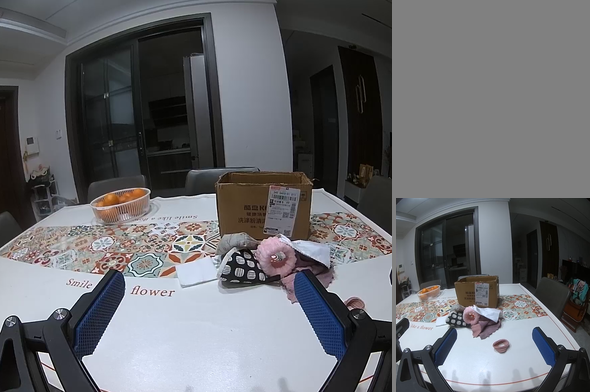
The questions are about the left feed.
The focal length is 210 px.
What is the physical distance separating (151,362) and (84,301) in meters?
0.229

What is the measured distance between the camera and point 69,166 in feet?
6.279

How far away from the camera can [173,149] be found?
371.9cm

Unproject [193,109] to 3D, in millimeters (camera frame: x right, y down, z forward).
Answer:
(-36, -824, 1841)

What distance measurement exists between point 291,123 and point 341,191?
5.566ft

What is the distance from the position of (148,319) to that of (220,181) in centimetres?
37.8

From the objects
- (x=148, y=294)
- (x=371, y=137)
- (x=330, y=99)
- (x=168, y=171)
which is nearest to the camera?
(x=148, y=294)

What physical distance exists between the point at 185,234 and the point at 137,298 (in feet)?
0.894

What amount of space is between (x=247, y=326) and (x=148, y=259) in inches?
11.65

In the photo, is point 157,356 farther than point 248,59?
No

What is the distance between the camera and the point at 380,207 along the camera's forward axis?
513mm

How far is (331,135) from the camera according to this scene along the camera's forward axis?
8.688 ft

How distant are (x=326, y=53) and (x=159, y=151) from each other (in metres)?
3.373

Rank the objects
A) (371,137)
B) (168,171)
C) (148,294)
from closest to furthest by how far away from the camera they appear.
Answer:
(148,294) → (371,137) → (168,171)

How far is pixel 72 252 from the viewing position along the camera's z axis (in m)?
0.540

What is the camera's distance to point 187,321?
287mm

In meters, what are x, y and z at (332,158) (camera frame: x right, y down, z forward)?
(2.134, -0.636, 2.705)

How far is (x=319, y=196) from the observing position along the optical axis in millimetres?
779

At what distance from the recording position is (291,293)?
30.5 centimetres

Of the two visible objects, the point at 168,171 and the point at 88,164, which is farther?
the point at 168,171

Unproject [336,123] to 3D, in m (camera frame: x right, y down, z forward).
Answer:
(2.045, -1.134, 2.398)

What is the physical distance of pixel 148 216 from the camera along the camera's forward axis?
30.44 inches

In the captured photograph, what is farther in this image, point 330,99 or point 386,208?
point 330,99
